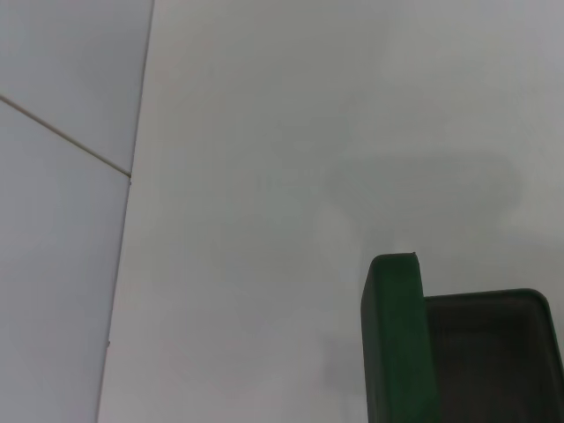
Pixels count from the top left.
Compared with the point at 456,33, the point at 114,64 is farther from the lens by 67 mm.
Compared with the point at 295,203, the point at 220,77 is farther from the lens by 76 mm.
The camera depth at the point at 145,321 is 461 mm.
From the point at 295,203 to the point at 145,321 it is 164 mm.
In camera coordinates, the point at 381,168 has a depth of 423 mm.
The point at 446,33 appears at a camera distance of 442 mm.
In the real scene, the point at 456,33 and the point at 114,64 are separated by 305 mm, point to point.
